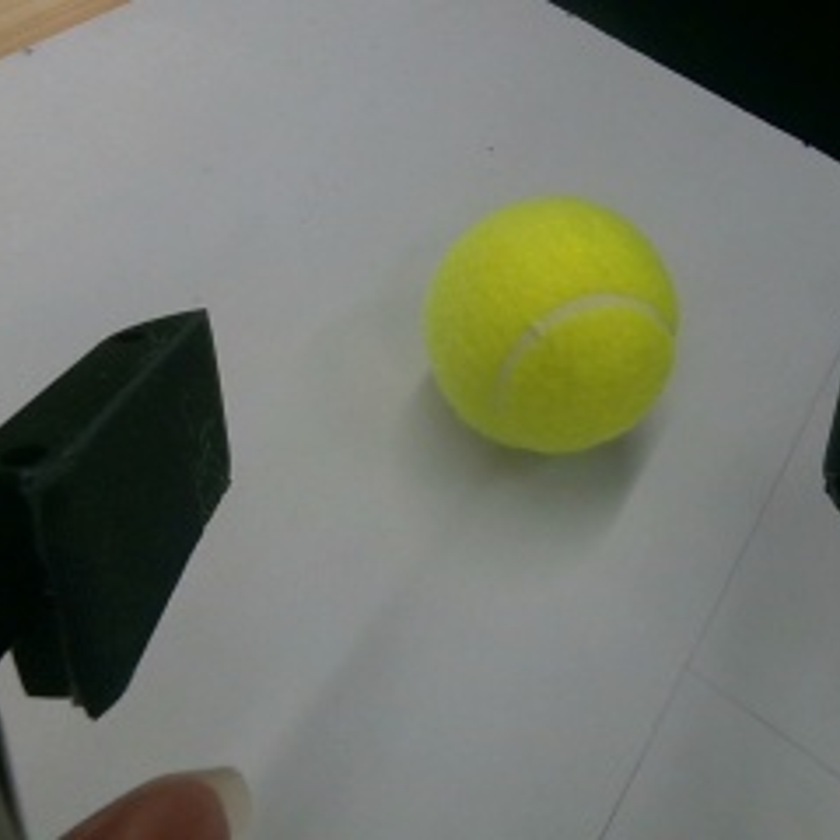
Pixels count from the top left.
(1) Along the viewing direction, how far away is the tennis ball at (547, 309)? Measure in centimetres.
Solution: The camera is 17.2 centimetres from the tennis ball at (547, 309).
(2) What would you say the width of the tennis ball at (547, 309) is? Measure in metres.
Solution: 0.062 metres
